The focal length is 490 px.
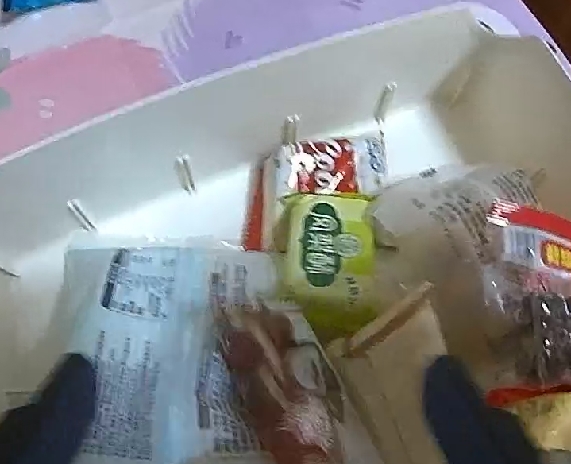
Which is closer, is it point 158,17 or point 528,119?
point 528,119

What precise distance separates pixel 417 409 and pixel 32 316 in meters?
0.201

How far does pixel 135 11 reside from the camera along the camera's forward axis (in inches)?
12.22

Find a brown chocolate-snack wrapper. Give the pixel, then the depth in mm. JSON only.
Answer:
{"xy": [282, 394], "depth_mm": 162}

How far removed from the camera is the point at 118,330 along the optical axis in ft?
0.611

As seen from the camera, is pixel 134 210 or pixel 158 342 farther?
pixel 134 210

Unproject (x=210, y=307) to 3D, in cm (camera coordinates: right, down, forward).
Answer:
(-3.2, 3.2, 20.3)

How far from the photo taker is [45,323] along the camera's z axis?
23.7 cm

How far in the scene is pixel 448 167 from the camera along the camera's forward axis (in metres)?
0.254

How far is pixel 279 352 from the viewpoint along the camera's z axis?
173 mm

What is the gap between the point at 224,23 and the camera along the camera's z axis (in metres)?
0.310

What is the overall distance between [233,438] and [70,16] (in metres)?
0.308

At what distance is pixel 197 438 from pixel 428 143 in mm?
216

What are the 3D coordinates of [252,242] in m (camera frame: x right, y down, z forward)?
(-0.017, 0.006, 0.253)

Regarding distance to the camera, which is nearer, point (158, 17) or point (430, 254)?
point (430, 254)

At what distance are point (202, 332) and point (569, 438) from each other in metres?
0.193

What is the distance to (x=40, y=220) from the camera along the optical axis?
0.223 m

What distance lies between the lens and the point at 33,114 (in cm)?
28.1
